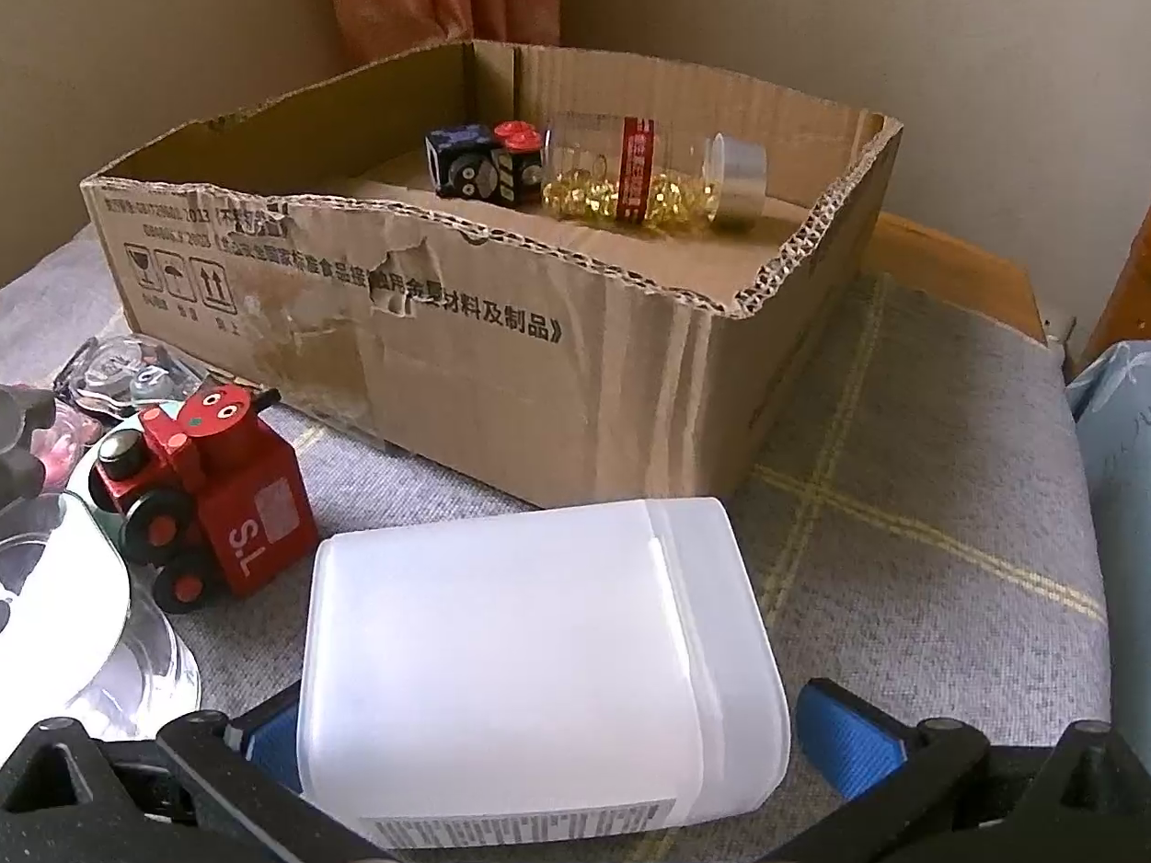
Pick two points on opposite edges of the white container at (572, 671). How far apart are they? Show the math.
Real size ~ 5.9 cm
Opposite edges: (518, 514), (554, 839)
Size in the image = sqrt((554 - 518)**2 + (839 - 514)**2) = 327 px
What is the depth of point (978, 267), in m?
0.314
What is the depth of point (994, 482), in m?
0.202
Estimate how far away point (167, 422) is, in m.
0.137
